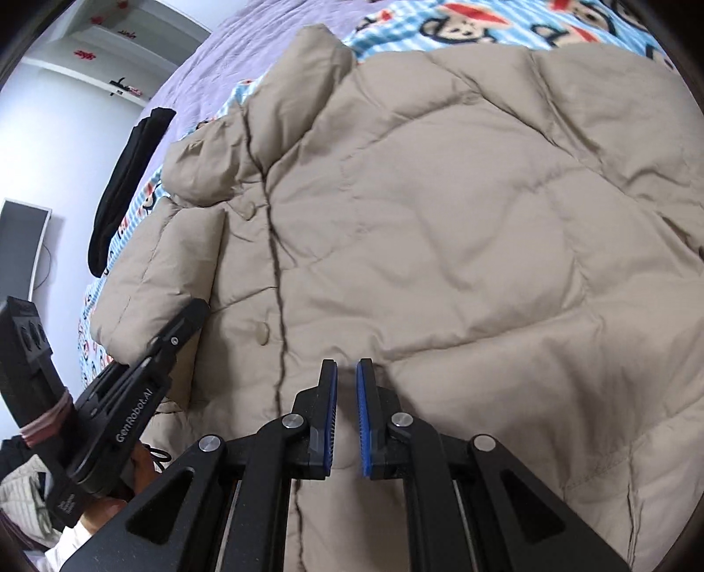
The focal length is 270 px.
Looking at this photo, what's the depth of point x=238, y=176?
195 millimetres
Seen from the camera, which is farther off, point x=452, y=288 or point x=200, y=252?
point x=200, y=252
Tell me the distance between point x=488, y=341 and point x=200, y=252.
190 millimetres
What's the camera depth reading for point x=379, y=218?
138 millimetres
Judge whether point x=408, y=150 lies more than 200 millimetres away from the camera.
no
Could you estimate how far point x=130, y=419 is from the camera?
98 millimetres
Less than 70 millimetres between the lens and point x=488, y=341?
no
